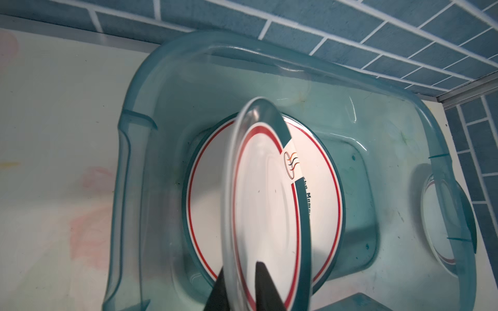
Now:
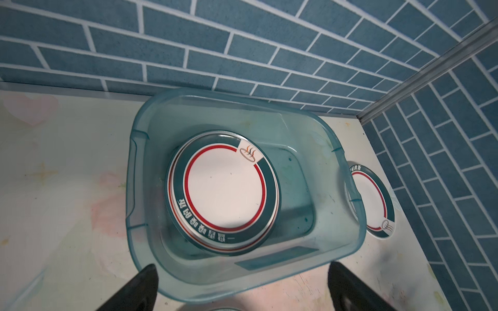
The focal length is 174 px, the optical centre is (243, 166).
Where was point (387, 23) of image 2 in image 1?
out of view
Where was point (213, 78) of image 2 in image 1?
[263, 22]
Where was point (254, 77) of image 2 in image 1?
[326, 25]
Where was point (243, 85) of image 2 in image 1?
[305, 37]
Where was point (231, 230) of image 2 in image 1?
hidden
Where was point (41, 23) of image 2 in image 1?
out of view
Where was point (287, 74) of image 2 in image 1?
[380, 23]
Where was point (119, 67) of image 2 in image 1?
out of view
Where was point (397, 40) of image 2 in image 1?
out of view
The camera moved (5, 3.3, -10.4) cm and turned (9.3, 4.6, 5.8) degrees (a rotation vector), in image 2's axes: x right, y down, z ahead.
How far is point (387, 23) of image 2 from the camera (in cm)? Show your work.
Same point in image 1: out of view, so can't triangulate
Depth ~ 32.7 cm
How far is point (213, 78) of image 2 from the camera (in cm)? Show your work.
Same point in image 1: (263, 22)
Lens distortion: small, but non-square pixels can throw off triangulation
Depth ~ 34.1 cm
